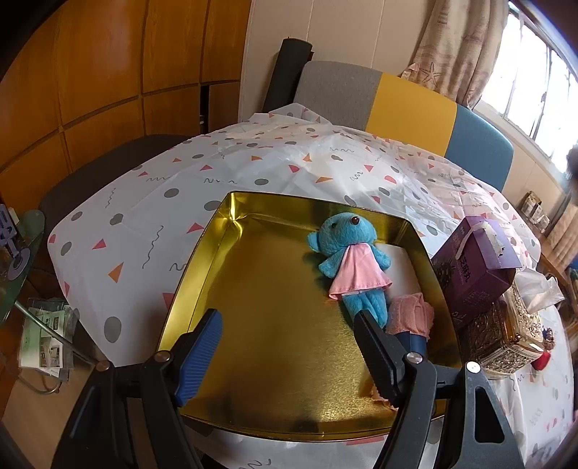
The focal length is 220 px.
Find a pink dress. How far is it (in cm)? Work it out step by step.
Pixel: (352, 259)
Edges: (349, 245), (361, 291)
Apparent span = sqrt((361 - 349)**2 + (291 - 245)**2) = 48 px
True span ~ 5.4 cm
Depth = focal length * true span / apparent span = 220 * 5.4 / 48 = 24.8 cm
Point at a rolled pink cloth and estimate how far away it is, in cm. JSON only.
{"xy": [412, 318], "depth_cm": 19.9}
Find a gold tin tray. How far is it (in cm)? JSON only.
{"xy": [216, 238], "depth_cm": 27.7}
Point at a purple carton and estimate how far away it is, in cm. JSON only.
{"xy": [476, 266], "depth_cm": 17.8}
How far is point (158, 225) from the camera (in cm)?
31.0
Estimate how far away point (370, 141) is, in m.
0.76
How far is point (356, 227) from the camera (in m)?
0.24
